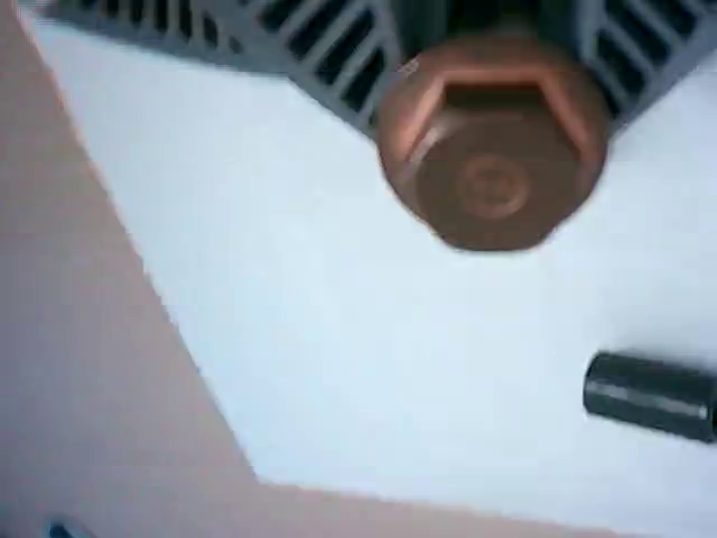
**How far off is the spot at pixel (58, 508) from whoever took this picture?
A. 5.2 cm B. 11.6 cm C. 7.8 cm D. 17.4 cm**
D

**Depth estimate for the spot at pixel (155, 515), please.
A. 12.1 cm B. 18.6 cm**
B

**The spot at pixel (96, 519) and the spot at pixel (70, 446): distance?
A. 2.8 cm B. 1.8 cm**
A

